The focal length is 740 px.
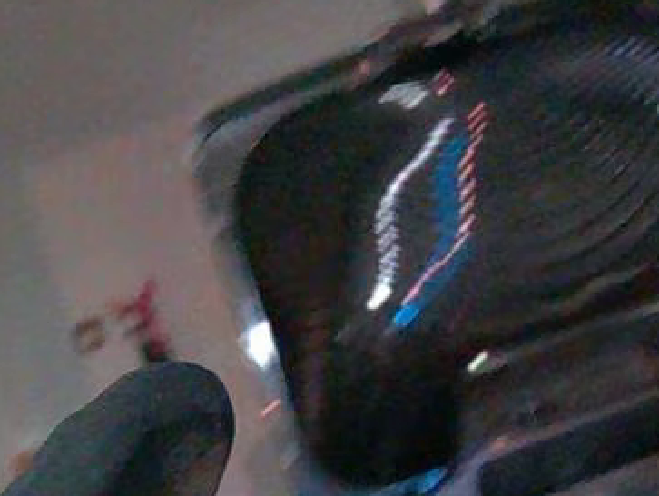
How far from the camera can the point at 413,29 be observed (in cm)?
71.3

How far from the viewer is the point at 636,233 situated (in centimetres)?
58.4

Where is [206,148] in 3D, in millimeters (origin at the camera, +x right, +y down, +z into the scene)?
(-111, -90, 702)

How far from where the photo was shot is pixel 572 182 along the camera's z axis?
1.991ft

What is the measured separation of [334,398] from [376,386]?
0.116ft

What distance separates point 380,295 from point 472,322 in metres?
0.077

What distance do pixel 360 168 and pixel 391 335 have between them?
0.511 feet

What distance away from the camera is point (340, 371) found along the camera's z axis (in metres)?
0.584

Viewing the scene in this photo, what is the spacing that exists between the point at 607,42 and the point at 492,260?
0.818 feet

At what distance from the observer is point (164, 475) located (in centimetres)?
8.0

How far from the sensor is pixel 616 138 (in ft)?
2.024

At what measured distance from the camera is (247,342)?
0.621 metres

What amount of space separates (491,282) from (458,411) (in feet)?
0.350

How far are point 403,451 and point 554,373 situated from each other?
13.8 cm

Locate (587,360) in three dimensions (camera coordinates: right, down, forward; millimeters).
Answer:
(210, 92, 580)

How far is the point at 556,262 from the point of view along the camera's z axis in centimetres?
58.4

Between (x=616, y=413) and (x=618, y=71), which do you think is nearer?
(x=616, y=413)

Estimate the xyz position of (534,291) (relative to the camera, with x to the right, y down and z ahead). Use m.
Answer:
(0.164, 0.035, 0.579)

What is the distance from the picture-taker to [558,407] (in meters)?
0.576

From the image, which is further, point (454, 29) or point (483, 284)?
point (454, 29)

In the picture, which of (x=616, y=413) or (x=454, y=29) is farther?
(x=454, y=29)
